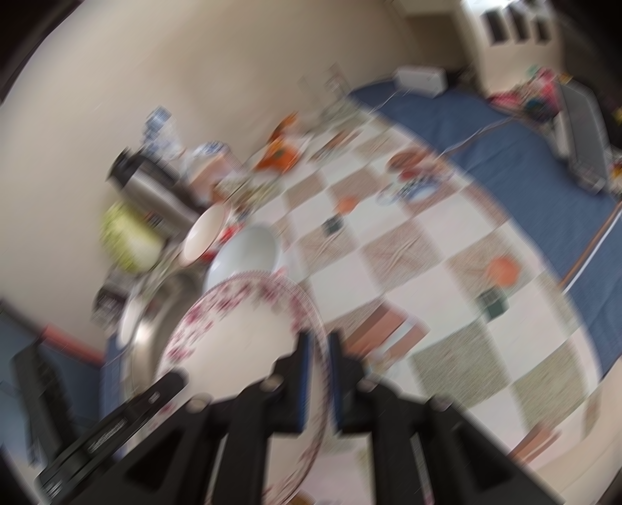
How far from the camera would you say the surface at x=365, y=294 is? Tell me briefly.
Maybe 8.7 inches.
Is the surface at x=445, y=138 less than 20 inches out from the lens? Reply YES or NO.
YES
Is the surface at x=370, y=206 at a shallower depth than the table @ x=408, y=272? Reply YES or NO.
NO
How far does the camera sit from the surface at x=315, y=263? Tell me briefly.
Depth: 10.7 inches.
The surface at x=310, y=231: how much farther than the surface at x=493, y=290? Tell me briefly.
That's about 5.5 inches.
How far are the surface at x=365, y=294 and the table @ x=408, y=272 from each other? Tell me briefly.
My estimate is 1.8 inches.
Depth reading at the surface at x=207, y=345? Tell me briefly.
The camera is 7.4 inches from the surface at x=207, y=345.
